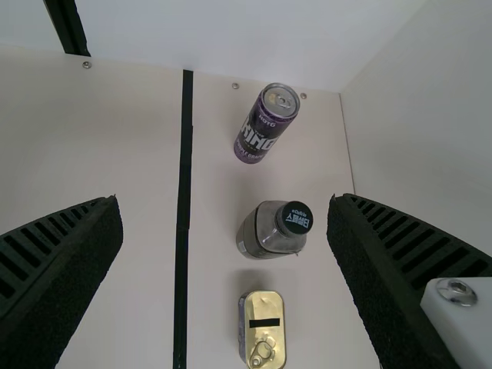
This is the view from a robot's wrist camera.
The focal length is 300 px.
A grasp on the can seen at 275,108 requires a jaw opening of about 5.1 centimetres.
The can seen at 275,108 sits 39.3 centimetres from the camera.
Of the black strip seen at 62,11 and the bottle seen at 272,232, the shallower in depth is the bottle.
